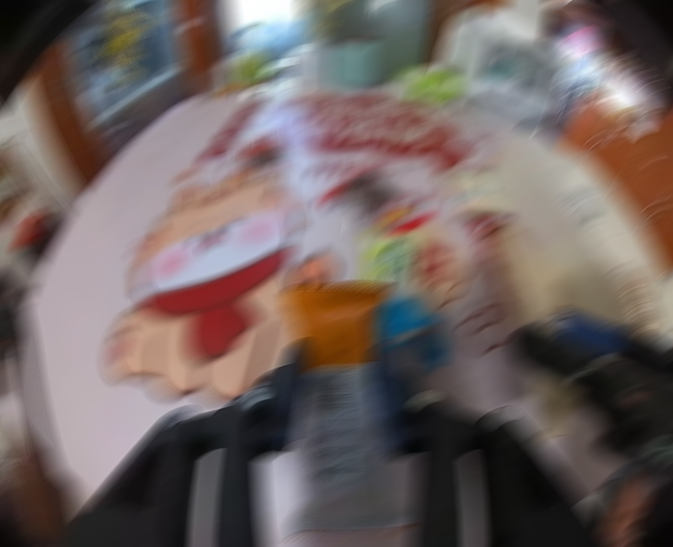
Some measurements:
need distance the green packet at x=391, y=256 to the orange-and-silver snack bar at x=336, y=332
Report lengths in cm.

8.2

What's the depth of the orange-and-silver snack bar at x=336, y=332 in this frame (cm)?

12.5

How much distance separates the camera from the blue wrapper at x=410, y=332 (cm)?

13.6

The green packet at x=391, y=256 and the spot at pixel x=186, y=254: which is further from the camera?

spot at pixel x=186, y=254

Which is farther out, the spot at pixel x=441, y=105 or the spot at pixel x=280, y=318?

spot at pixel x=441, y=105

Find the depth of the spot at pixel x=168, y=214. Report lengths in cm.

25.2

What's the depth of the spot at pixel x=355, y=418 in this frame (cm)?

10.4

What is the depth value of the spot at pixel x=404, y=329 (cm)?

13.8

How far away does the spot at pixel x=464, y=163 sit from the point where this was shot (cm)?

31.8

